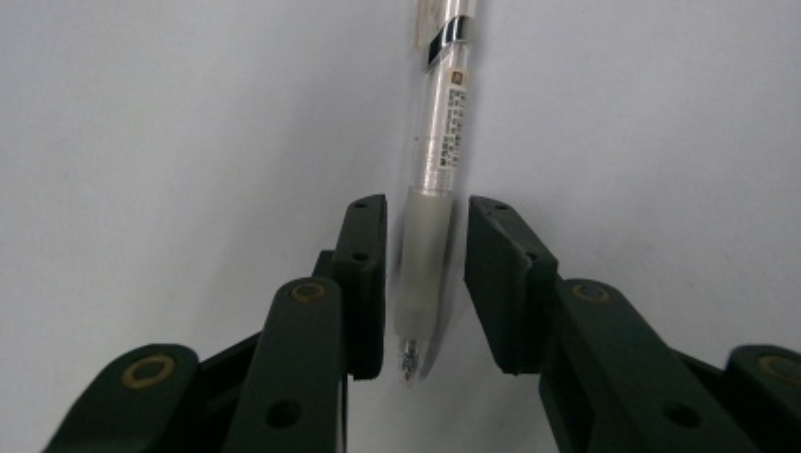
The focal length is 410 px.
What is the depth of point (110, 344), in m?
0.143
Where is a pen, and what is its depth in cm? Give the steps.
Location: (426, 233)
Edge pixels: (408, 190), (453, 193)
Apparent span = √((453 − 408)² + (193 − 190)²) = 45 px
Physical span ≈ 1.2 cm
Distance = focal length × physical span ÷ apparent span = 410 × 1.2 ÷ 45 = 10.9 cm
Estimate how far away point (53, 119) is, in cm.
13.5
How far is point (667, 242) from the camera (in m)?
0.105
